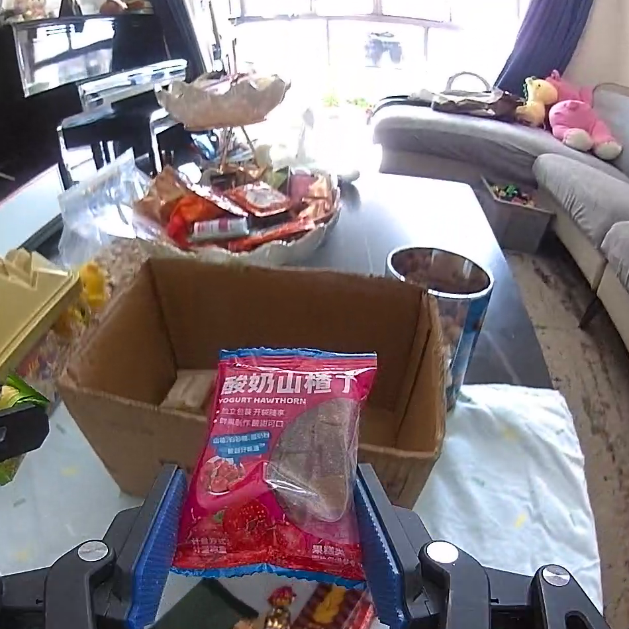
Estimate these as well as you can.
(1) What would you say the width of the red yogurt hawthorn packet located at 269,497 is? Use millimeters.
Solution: Looks like 44 millimeters.
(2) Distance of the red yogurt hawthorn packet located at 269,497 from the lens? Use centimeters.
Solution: 10.2 centimeters, roughly.
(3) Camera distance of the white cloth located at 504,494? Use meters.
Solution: About 0.306 meters from the camera.
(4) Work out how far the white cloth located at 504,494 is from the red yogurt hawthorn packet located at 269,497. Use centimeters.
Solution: They're about 30.6 centimeters apart.
